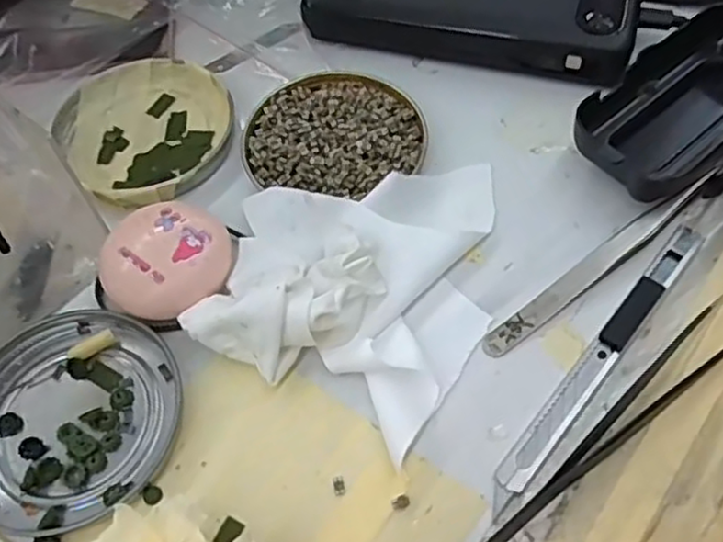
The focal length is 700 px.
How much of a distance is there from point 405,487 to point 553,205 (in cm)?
13.3

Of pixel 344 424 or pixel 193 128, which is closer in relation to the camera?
pixel 344 424

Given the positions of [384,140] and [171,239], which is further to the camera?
[384,140]

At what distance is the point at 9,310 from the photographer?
0.271 metres

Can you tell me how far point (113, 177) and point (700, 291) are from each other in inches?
9.79

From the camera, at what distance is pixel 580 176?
29.6 centimetres

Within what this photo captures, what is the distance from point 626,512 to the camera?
0.222m

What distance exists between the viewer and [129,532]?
0.205 meters

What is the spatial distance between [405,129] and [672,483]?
0.575 feet

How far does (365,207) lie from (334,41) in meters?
0.112

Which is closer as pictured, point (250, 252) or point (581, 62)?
point (250, 252)

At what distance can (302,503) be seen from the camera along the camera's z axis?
0.237m

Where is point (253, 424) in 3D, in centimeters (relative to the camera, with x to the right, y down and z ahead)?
(-3.9, 5.5, 25.3)

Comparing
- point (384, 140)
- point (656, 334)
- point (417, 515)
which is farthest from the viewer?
point (384, 140)

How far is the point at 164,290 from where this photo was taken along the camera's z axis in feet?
0.854

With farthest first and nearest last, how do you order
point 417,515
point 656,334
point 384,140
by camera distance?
point 384,140, point 656,334, point 417,515

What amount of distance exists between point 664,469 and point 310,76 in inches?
8.76

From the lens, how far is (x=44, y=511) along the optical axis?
0.792 ft

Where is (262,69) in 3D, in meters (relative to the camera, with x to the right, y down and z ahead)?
(-0.048, -0.098, 0.340)

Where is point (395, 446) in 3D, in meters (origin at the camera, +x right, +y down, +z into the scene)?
(0.012, 0.060, 0.235)

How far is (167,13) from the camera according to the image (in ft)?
1.170

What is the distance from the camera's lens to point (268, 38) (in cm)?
34.9

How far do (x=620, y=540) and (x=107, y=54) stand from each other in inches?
12.18
